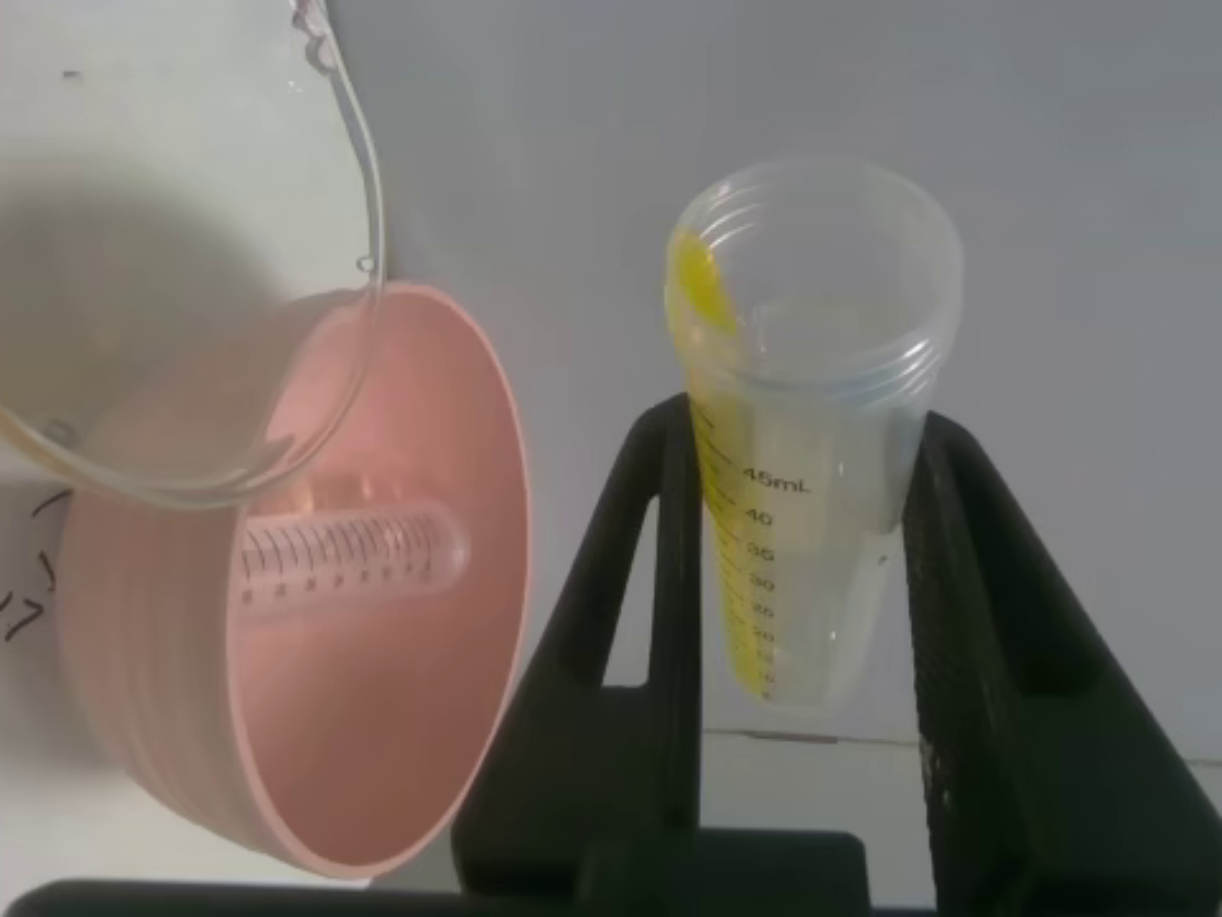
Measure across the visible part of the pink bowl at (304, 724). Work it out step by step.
Actual span ≈ 13.6 cm
Opposite edges: (119, 761), (526, 486)
Span in pixels = √((526 - 119)² + (761 - 486)²) = 491 px
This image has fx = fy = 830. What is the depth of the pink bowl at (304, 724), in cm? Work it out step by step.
Distance from the camera = focal length · actual span / span in pixels = 830 · 13.6 / 491 = 23.0 cm
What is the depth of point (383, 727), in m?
0.247
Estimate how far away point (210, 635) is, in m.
0.147
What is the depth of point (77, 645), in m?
0.163
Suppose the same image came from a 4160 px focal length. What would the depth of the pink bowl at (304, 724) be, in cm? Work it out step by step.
Distance from the camera = focal length · actual span / span in pixels = 4160 · 13.6 / 491 = 115.2 cm
